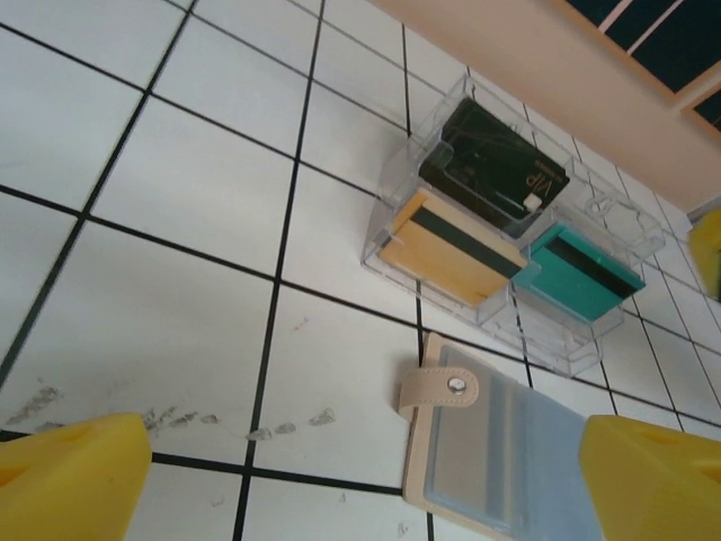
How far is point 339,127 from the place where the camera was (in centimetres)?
35.1

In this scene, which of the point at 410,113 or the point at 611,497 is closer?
the point at 611,497

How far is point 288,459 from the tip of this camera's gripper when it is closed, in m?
0.126

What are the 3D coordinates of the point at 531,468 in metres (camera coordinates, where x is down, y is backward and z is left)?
(0.120, -0.273, -0.107)

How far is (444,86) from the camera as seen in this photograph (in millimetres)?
493

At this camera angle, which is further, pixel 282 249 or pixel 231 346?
pixel 282 249

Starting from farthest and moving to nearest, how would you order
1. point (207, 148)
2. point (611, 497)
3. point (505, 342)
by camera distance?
point (505, 342) → point (207, 148) → point (611, 497)

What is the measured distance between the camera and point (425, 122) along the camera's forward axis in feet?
1.403

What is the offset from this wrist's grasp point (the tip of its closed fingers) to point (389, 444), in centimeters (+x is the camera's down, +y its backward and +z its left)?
(5.7, -14.2, -1.5)

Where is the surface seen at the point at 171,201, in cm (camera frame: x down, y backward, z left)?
(-3.9, -23.9, 10.0)

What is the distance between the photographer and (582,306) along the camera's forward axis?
1.097 ft

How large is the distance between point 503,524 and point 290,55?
1.197ft

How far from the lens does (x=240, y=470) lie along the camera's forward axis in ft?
0.627

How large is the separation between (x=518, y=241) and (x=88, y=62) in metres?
0.289

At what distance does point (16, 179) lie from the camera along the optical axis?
201 millimetres

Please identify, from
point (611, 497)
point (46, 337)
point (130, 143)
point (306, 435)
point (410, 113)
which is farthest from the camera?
point (410, 113)

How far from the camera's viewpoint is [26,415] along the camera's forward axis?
0.162 m

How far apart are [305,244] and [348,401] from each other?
3.84 inches

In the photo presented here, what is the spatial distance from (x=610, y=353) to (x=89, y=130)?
43.3 centimetres

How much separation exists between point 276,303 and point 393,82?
0.291 m

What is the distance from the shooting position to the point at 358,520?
0.207 metres

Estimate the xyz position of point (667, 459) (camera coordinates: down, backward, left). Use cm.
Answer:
(3.0, -7.1, -5.0)

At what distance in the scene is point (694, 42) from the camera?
21.86 inches

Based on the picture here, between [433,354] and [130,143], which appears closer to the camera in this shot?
[130,143]

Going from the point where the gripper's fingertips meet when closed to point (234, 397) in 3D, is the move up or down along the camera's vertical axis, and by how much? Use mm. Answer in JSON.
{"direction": "down", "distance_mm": 23}

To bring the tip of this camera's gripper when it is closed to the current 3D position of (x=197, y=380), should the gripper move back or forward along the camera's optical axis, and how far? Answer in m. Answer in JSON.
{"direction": "forward", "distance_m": 0.106}

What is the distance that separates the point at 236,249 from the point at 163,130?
0.086 m
